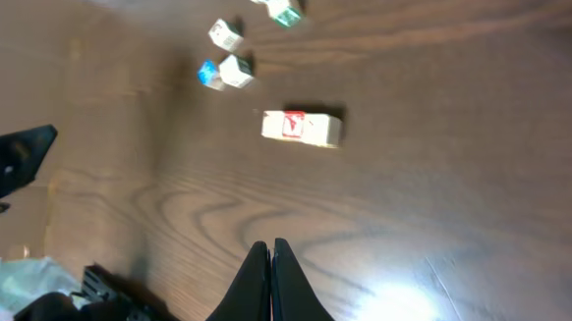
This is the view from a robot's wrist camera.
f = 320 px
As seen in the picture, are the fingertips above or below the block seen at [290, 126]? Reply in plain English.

The fingertips appear below the block seen at [290, 126] in the picture.

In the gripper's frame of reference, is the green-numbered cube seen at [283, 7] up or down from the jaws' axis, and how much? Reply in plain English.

6.9 centimetres up relative to the gripper axis.

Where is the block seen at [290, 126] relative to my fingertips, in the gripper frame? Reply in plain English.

Go 2.7 centimetres right, 5.4 centimetres down and 26.7 centimetres forward.

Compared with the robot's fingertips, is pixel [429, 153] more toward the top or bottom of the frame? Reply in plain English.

Pixel [429, 153] is closer to the top edge than the robot's fingertips.

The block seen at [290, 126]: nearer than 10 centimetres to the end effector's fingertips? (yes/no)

No.

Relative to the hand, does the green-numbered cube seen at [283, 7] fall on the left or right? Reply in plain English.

For the green-numbered cube seen at [283, 7], it's right.

